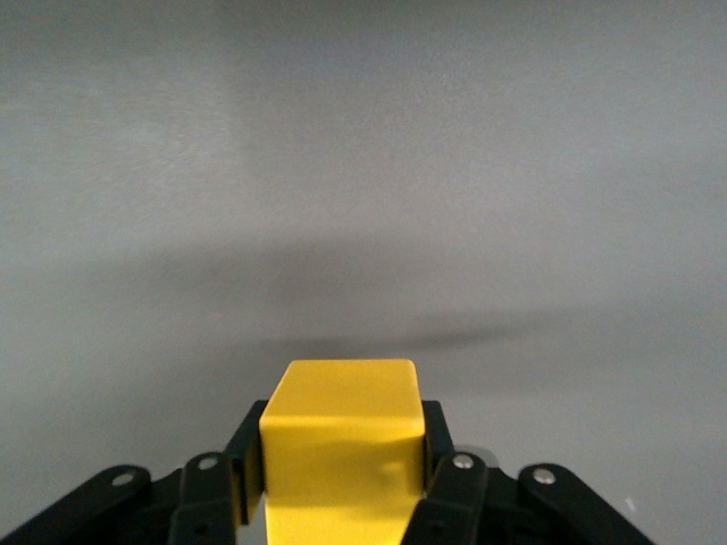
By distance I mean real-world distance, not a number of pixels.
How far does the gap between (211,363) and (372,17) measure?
0.205 metres

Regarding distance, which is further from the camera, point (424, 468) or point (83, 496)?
point (424, 468)

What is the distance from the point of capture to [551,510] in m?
0.094

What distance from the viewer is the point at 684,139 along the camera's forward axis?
22.4cm

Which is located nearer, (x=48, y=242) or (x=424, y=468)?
(x=424, y=468)

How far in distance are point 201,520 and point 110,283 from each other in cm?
19.8

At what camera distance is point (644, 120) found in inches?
8.72

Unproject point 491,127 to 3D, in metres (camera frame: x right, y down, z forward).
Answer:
(0.064, -0.075, 0.223)

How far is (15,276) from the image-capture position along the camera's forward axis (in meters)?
0.245

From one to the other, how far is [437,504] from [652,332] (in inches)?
8.55

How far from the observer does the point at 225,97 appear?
0.724 ft

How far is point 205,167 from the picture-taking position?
0.229m

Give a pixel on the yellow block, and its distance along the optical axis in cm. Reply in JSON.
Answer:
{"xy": [341, 437], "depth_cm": 12.1}

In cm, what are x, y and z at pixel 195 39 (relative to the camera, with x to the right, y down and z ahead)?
(-8.4, -11.6, 21.5)

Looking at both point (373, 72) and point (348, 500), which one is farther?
point (373, 72)

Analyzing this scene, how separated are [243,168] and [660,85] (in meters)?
0.215

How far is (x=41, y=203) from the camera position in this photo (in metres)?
0.235

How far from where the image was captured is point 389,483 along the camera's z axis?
12.3 centimetres
